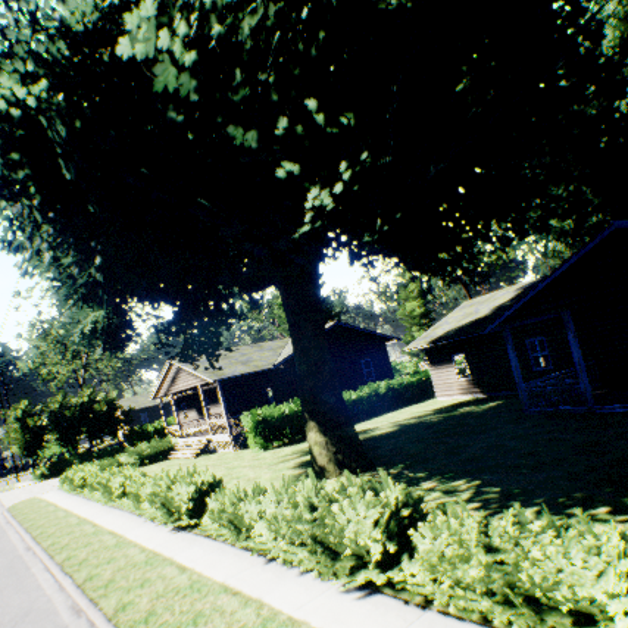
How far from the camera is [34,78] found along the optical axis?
12120 mm

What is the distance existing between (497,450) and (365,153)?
969 centimetres

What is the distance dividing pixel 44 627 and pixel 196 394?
33982mm

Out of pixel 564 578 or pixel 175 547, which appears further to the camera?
pixel 175 547

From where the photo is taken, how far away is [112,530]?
14.2 meters

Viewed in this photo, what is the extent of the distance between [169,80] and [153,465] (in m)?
25.8

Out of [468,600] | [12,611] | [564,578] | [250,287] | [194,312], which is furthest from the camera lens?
[250,287]

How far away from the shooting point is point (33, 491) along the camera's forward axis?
2992 centimetres

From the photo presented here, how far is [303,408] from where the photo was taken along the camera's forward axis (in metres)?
16.0

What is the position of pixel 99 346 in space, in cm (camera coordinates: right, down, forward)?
(-787, 125, 1656)

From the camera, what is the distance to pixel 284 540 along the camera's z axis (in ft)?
29.5

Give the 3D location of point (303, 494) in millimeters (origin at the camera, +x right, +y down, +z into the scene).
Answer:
(-220, 3496, 8677)

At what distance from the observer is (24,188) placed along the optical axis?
1011cm

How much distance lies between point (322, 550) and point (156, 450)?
26787mm

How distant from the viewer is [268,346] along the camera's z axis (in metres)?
35.3

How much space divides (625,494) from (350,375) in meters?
25.8

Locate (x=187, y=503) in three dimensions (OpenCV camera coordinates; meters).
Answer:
(-3.63, 5.44, 12.65)

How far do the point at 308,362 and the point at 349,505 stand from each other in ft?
27.3

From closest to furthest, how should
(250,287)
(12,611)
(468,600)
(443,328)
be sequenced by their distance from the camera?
(468,600)
(12,611)
(250,287)
(443,328)

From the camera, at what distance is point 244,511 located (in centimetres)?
1048

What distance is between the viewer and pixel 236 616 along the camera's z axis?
688cm

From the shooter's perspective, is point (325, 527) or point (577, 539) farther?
point (325, 527)

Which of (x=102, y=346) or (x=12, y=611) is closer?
(x=12, y=611)
